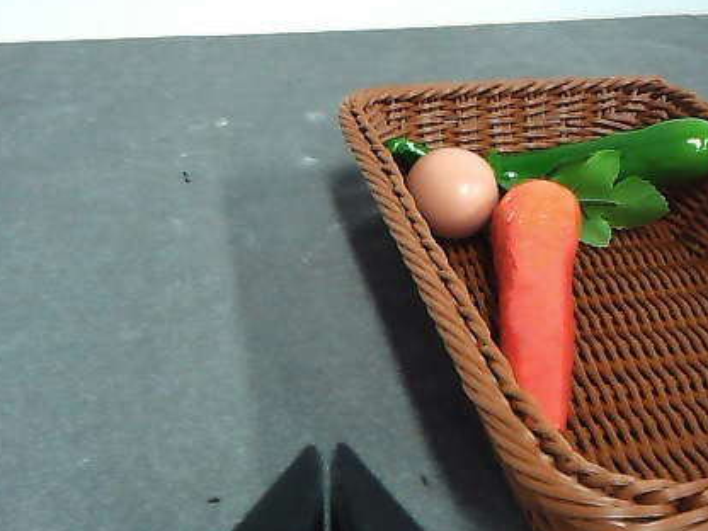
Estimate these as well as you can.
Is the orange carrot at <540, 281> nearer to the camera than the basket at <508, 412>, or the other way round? the basket
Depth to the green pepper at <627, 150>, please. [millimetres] approx. 387 millimetres
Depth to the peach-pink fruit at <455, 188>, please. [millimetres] approx. 365 millimetres
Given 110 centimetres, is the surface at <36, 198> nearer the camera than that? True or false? true
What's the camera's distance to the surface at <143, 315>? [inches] approx. 13.6 inches
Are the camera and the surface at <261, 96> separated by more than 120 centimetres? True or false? false
